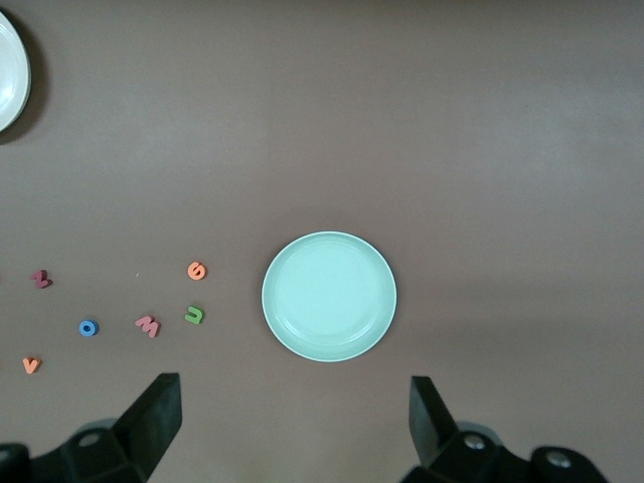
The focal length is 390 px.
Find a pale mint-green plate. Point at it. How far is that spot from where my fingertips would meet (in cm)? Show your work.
Where the fingertips would meet: at (298, 384), depth ≈ 16.4 cm
Pale mint-green plate: at (329, 284), depth ≈ 59.2 cm
Forward = object depth − fingertip depth = 59.2 − 16.4 = 42.8 cm
Right of the fingertips ≈ 1.9 cm
Down from the fingertips ≈ 0.3 cm
Distance = √(forward² + right² + down²) = √(42.8² + 1.9² + 0.3²) = 42.8 cm
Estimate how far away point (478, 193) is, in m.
0.577
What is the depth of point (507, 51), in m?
0.550
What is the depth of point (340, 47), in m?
0.552
